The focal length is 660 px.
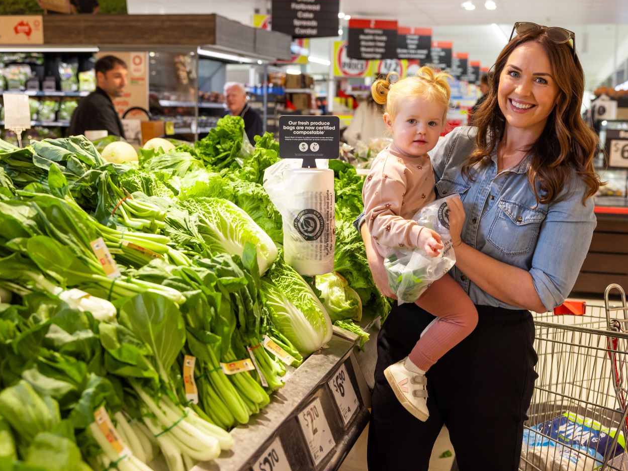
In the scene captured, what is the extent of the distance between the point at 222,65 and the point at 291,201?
715cm

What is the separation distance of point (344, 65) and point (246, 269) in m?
13.4

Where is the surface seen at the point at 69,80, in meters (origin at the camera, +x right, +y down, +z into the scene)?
(-2.85, -1.81, 7.68)

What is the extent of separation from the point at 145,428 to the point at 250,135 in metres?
6.07

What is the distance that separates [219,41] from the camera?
251 inches

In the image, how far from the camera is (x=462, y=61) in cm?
1946

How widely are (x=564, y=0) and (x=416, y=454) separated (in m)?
13.0

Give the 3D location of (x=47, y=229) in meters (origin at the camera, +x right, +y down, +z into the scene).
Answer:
(-0.51, -0.01, 1.26)

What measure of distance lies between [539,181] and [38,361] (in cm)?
127

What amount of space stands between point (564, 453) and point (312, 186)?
4.54 feet

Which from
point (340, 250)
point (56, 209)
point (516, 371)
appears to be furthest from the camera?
point (340, 250)

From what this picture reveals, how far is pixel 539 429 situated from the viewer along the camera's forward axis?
2475 mm

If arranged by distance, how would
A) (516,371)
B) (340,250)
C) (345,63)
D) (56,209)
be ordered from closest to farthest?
(56,209), (516,371), (340,250), (345,63)

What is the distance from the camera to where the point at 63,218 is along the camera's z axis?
1.30 metres

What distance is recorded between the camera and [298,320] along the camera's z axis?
1.84 meters

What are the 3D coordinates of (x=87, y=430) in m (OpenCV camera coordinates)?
(-0.35, 0.30, 1.02)

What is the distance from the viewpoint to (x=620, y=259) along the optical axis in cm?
653

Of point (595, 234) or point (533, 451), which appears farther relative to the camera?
point (595, 234)

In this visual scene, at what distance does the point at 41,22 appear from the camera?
22.2 feet

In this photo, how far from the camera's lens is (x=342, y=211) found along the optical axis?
255cm

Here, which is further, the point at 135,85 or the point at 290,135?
the point at 135,85

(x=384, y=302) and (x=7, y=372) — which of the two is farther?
(x=384, y=302)

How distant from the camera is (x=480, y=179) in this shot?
185 cm
